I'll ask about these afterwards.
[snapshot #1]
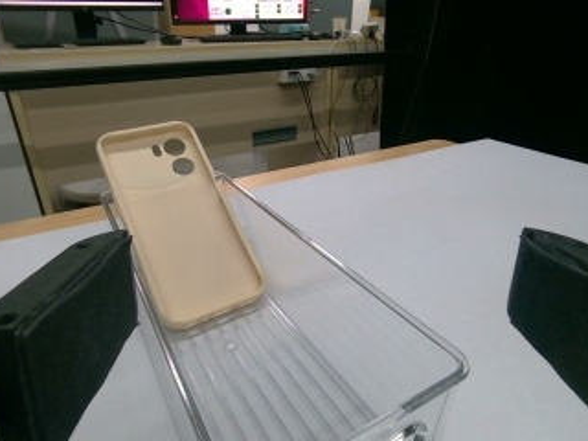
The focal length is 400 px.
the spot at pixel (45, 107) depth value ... 1.22 meters
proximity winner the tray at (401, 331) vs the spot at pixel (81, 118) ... the tray at (401, 331)
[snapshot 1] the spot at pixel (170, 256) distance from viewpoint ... 0.29 meters
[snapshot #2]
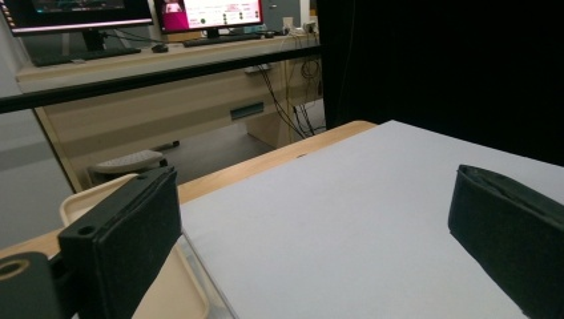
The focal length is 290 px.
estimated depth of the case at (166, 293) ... 0.27 meters
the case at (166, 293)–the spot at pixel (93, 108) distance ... 1.23 meters
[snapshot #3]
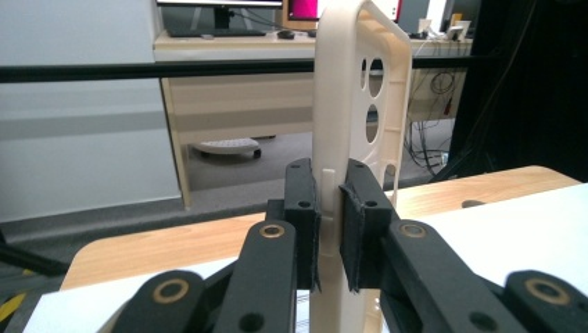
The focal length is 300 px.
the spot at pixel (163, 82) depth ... 1.18 meters
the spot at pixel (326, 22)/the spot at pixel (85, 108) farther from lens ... the spot at pixel (85, 108)
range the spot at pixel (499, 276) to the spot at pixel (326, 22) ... 0.35 meters
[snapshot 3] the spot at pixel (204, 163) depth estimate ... 1.87 meters
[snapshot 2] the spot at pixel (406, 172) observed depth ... 0.49 meters
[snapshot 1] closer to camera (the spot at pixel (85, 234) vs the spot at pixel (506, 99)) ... the spot at pixel (85, 234)
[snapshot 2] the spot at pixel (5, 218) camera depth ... 1.15 meters
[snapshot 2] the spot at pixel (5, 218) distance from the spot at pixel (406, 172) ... 1.50 meters
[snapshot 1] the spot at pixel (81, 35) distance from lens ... 1.60 meters
